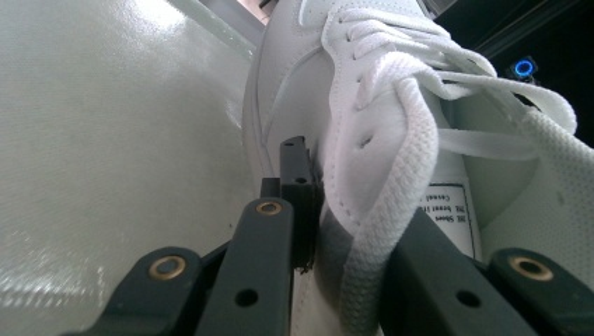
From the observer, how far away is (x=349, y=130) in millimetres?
87

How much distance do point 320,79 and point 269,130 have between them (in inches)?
1.44

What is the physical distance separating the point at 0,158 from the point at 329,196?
5.56 inches

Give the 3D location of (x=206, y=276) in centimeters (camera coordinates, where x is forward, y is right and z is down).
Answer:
(6.5, -1.9, 2.3)

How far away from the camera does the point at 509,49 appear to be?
1.09 meters

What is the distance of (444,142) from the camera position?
0.383ft

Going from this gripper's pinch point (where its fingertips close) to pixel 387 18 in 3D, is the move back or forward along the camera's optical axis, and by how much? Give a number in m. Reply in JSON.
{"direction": "forward", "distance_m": 0.019}

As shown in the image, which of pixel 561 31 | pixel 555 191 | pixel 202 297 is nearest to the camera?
pixel 202 297

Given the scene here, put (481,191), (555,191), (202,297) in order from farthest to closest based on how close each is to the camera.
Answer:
(481,191), (555,191), (202,297)

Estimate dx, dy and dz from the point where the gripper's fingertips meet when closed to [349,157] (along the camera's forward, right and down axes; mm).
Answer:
(-29, 4, -5)

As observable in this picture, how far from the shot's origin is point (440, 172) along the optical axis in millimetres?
127

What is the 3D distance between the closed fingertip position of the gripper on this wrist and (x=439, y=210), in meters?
0.05

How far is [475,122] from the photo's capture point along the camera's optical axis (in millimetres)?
123

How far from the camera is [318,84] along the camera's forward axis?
0.12m

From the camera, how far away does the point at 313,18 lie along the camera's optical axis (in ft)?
0.45

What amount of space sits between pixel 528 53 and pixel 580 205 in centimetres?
130.8

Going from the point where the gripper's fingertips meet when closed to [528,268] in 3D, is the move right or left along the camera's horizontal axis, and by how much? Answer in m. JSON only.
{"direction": "right", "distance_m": 0.037}

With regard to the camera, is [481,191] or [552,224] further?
[481,191]

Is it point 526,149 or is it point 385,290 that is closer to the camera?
point 385,290

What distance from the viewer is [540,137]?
0.10 metres

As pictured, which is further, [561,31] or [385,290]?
[561,31]

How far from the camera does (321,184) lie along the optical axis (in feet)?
0.29

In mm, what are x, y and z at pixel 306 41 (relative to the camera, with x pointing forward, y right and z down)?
(131, 4, -55)

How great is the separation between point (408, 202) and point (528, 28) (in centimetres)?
136.7

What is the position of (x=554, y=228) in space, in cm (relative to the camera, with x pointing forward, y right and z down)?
(9.3, 7.9, 1.9)
